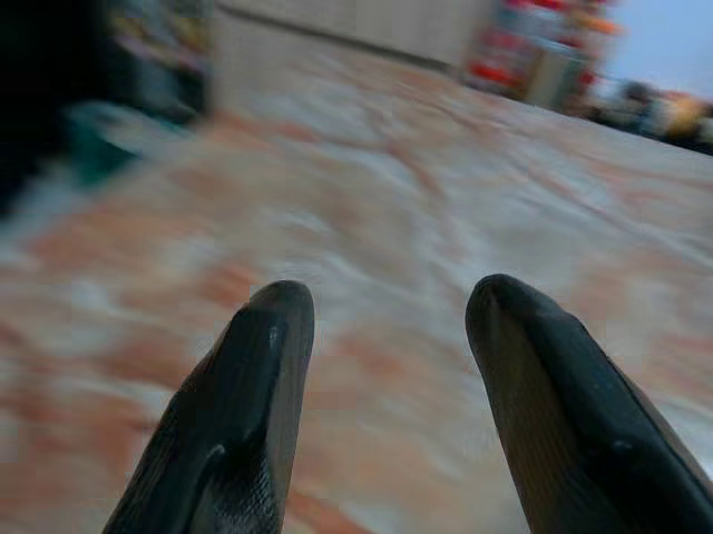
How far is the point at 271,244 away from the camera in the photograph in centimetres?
36.7

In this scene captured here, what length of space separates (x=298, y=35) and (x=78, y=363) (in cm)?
85.2

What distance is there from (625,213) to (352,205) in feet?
1.147

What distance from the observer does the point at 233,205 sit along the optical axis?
401mm

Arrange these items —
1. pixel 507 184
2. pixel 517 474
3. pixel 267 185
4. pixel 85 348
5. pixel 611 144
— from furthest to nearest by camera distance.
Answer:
pixel 611 144 → pixel 507 184 → pixel 267 185 → pixel 85 348 → pixel 517 474

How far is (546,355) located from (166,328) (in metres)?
0.264

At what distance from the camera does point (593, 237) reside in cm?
48.1

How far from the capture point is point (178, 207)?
0.384 m

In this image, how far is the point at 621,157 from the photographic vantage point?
833 mm

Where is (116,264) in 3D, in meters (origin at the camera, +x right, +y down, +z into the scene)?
(-0.172, -0.004, 0.319)

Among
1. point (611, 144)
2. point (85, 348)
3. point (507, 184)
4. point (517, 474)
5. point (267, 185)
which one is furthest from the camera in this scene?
point (611, 144)

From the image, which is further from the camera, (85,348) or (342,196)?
(342,196)

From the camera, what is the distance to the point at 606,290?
1.342 ft

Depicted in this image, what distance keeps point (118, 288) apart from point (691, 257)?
557 mm

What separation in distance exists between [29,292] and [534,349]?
1.050 ft

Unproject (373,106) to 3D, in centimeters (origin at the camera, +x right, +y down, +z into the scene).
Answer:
(2.0, -25.6, 70.6)

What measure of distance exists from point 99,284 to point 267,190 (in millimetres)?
176

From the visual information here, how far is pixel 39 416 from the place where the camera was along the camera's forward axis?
0.740 ft

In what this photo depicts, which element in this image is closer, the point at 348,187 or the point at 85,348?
the point at 85,348

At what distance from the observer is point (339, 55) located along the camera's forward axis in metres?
0.911

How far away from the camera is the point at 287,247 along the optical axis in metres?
0.368

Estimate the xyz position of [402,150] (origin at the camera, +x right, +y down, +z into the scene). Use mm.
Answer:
(51, -146, 556)

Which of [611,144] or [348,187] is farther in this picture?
[611,144]
